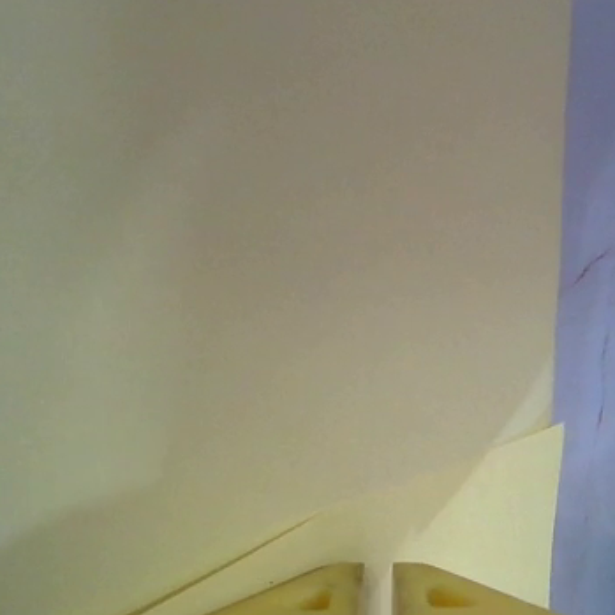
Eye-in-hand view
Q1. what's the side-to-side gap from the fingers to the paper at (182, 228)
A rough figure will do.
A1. left by 2 cm

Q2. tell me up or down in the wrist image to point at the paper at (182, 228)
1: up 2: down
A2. 1

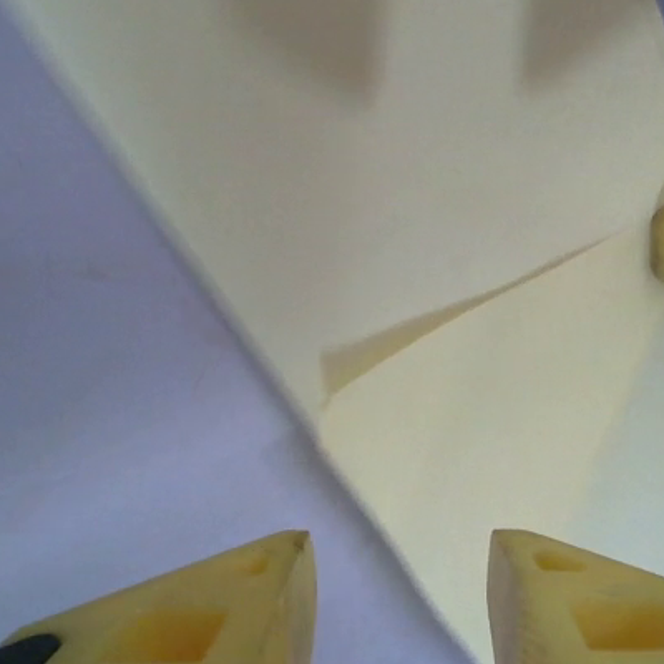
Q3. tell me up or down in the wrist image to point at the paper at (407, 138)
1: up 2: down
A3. 1

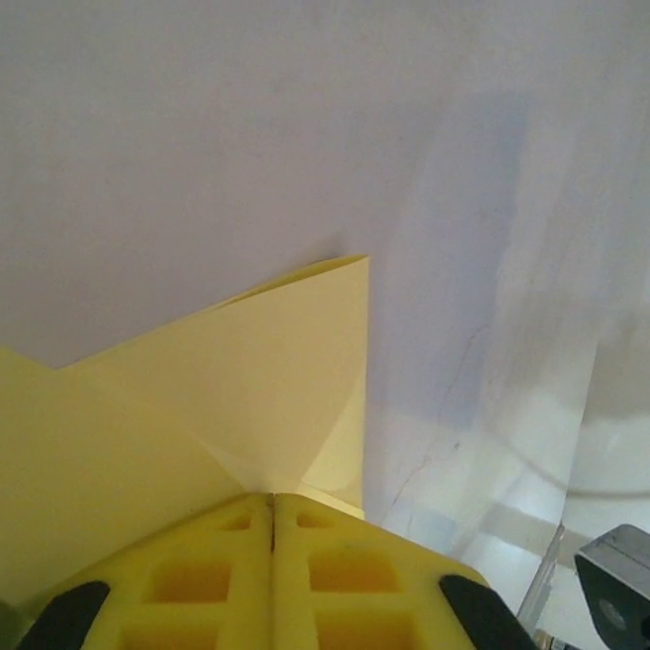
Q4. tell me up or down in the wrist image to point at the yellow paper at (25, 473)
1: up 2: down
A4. 1

